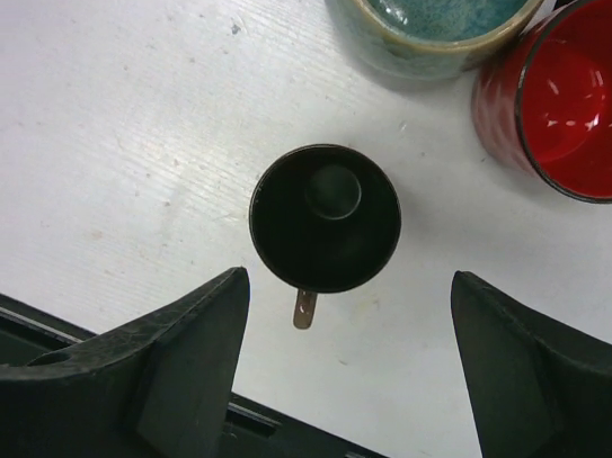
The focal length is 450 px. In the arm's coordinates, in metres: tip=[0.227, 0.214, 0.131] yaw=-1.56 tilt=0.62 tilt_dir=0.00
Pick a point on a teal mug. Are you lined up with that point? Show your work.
Teal mug: pixel (422, 16)
Going straight down, the gripper lands at: (351, 204)
Error right in the image ≈ 0.039 m
Error up in the image ≈ 0.107 m
Image right, in the arm's axes = (cos(yaw), sin(yaw)) = (cos(-1.56), sin(-1.56)) = (0.011, -1.000)
Image up, in the arm's axes = (-sin(yaw), cos(yaw)) = (1.000, 0.011)
Move = error right · image right + error up · image up = 0.039 · (0.011, -1.000) + 0.107 · (1.000, 0.011) = (0.107, -0.038) m
Goal = tip + move = (0.227, 0.214) + (0.107, -0.038) = (0.334, 0.176) m
Length of the move = √(0.107² + (-0.038)²) = 0.114 m
Lined up (within 0.02 m)? 0.114 ≥ 0.02, so no
